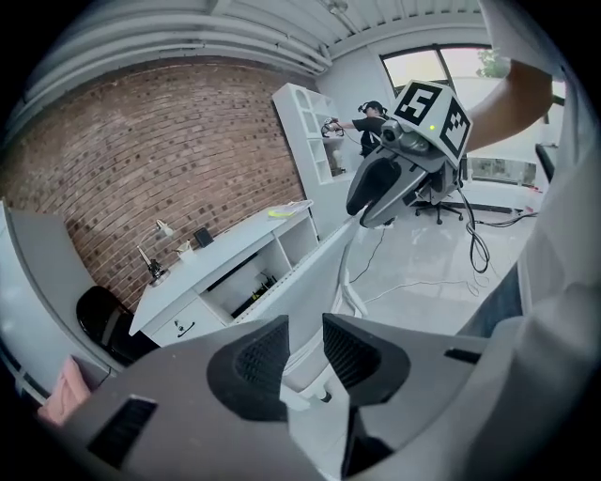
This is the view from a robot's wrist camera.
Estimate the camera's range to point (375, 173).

18.6 centimeters

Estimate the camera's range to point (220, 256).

67.4 centimeters

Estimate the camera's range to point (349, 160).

202.7 centimeters

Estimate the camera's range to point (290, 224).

87.8 centimeters

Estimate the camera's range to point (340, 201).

147.2 centimeters

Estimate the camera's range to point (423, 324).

66.0 centimeters

